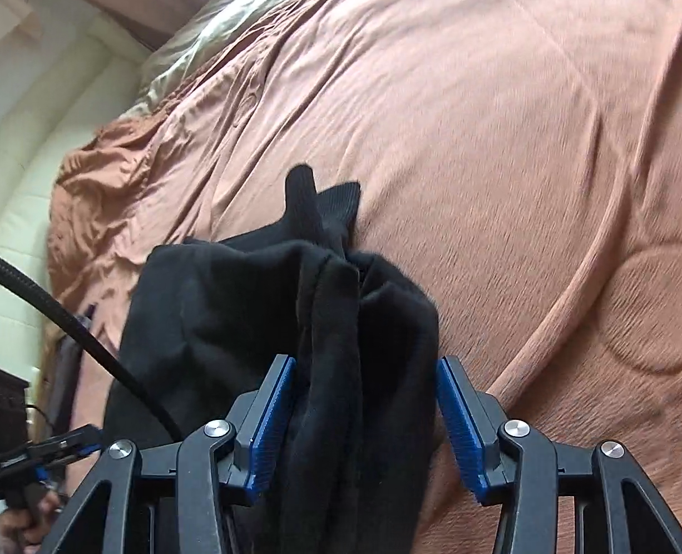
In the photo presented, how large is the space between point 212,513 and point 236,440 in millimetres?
26

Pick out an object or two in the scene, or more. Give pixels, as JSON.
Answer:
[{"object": "bedspread", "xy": [564, 135]}, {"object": "cable", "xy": [37, 302]}]

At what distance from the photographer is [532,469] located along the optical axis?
6.3 centimetres

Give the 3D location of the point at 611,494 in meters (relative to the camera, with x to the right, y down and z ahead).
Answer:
(0.058, 0.048, 0.049)

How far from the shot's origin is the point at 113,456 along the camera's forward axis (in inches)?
2.64

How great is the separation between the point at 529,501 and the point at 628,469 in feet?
0.098

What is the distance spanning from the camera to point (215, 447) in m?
0.076

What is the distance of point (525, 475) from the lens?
6.1 cm

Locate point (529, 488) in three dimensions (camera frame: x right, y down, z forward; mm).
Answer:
(39, 45, 57)

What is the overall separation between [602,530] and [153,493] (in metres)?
0.105

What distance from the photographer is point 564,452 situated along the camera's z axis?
0.228 ft

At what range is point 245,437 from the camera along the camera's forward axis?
0.269ft

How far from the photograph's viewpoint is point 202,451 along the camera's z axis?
2.91 inches

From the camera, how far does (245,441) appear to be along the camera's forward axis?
0.080 m
